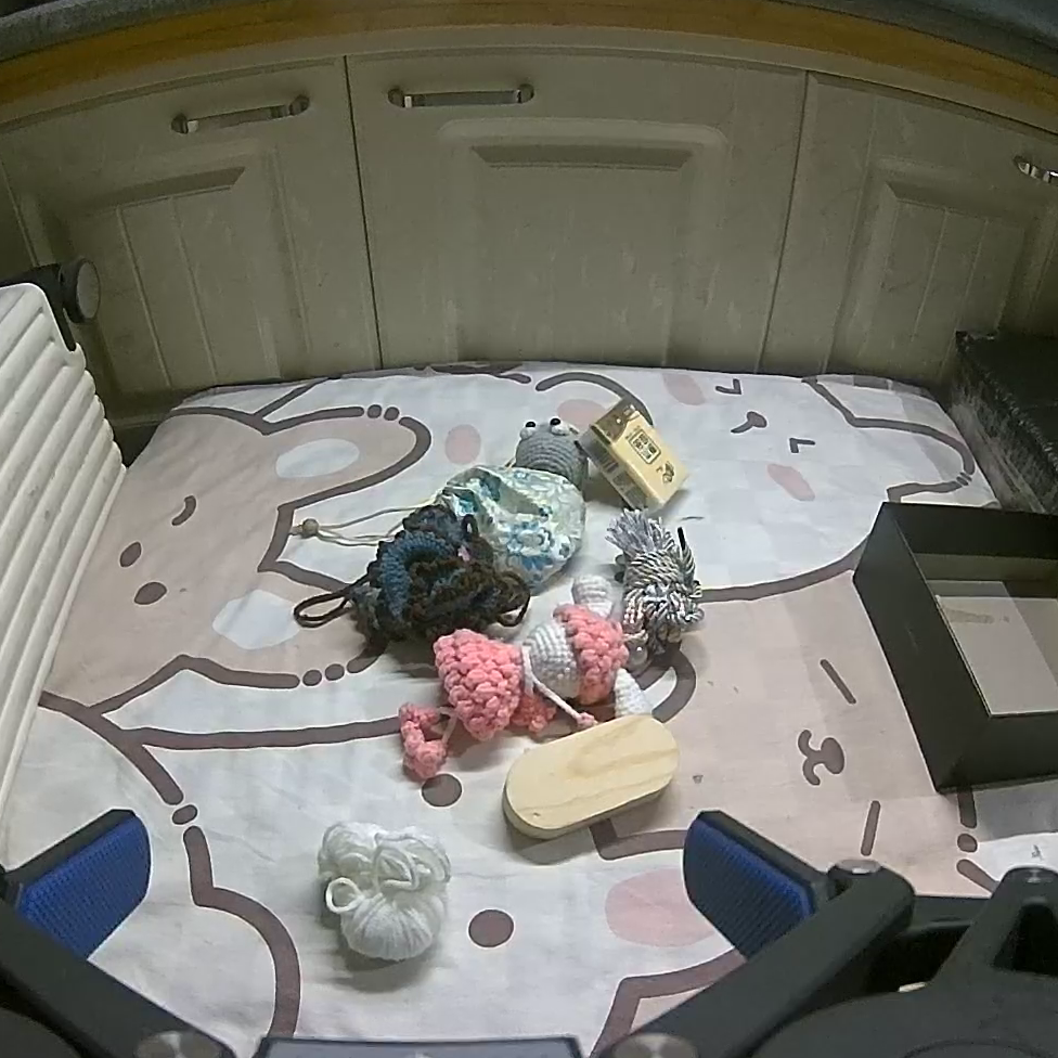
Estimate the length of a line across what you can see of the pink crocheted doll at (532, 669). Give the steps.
Real size ≈ 12.7 cm
Edge pixels: (400, 710), (626, 641)
Apparent size = sqrt((626 - 400)^2 + (710 - 641)^2) = 236 px
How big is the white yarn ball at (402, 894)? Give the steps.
Real size ≈ 5.5 cm
Edge pixels: (325, 885), (445, 900)
Apparent size = sqrt((445 - 325)^2 + (900 - 885)^2) = 121 px
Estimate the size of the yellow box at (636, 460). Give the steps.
Real size ≈ 7.3 cm
Edge pixels: (601, 416), (668, 499)
Apparent size = sqrt((668 - 601)^2 + (499 - 416)^2) = 107 px
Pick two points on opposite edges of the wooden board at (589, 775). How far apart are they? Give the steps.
Real size ≈ 4.4 cm
Edge pixels: (575, 734), (604, 817)
Apparent size = sqrt((604 - 575)^2 + (817 - 734)^2) = 88 px
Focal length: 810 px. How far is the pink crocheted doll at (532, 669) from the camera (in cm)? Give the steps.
Distance = focal length * real size / apparent size = 810 * 12.7 / 236 = 43.6 cm
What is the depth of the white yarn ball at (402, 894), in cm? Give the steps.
Distance = focal length * real size / apparent size = 810 * 5.5 / 121 = 36.8 cm
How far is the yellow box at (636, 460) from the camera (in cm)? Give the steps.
Distance = focal length * real size / apparent size = 810 * 7.3 / 107 = 55.3 cm
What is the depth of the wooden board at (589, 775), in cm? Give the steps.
Distance = focal length * real size / apparent size = 810 * 4.4 / 88 = 40.5 cm
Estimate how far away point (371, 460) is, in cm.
61.3
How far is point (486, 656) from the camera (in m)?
0.42
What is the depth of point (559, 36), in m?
0.44
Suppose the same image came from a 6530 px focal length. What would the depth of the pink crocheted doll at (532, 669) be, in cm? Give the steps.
Distance = focal length * real size / apparent size = 6530 * 12.7 / 236 = 351.4 cm
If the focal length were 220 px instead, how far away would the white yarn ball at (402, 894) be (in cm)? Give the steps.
Distance = focal length * real size / apparent size = 220 * 5.5 / 121 = 10.0 cm
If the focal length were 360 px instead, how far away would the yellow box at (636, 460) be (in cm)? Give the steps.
Distance = focal length * real size / apparent size = 360 * 7.3 / 107 = 24.6 cm
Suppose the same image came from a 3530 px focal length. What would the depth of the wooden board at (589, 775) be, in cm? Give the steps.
Distance = focal length * real size / apparent size = 3530 * 4.4 / 88 = 176.5 cm
